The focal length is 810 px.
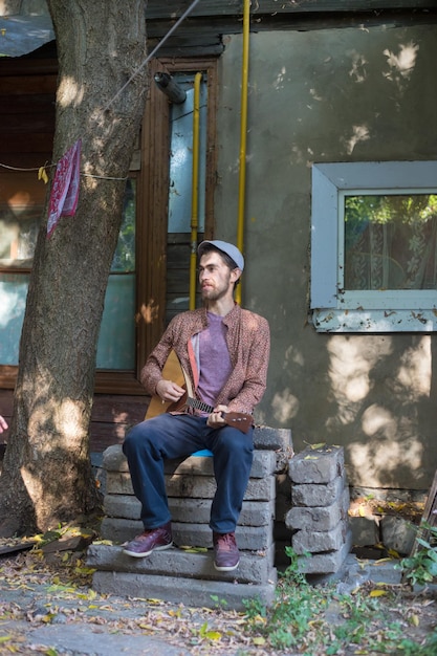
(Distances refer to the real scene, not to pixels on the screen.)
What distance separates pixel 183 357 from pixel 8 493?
5.33ft

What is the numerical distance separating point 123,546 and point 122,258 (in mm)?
3263

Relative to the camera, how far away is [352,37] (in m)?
6.59

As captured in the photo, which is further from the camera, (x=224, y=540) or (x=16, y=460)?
(x=16, y=460)

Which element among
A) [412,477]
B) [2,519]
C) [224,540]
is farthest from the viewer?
[412,477]

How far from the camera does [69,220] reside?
539 centimetres

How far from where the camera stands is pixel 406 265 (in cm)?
652

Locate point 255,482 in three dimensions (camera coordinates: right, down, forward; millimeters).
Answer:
(202, 851, 4434)

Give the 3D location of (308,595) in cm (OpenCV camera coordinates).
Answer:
(47, 139, 420)

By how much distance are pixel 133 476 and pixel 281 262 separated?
2.85 m

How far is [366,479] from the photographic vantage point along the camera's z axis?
6426mm

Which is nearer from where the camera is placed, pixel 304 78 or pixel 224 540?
pixel 224 540

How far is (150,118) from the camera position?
6.88 m

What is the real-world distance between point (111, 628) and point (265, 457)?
1.20 m

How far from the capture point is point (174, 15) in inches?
271

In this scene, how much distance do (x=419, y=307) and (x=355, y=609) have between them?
295 cm

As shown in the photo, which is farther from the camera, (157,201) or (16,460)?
(157,201)

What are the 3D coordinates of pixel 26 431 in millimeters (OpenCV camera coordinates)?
(-1276, 687, 5359)

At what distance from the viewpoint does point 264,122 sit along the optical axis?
6.69 metres

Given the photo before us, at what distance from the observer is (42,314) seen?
17.7 ft

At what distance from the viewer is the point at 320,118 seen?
21.6 ft

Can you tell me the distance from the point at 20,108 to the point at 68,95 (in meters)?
2.03

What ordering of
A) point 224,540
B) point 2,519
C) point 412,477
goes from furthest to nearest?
point 412,477, point 2,519, point 224,540
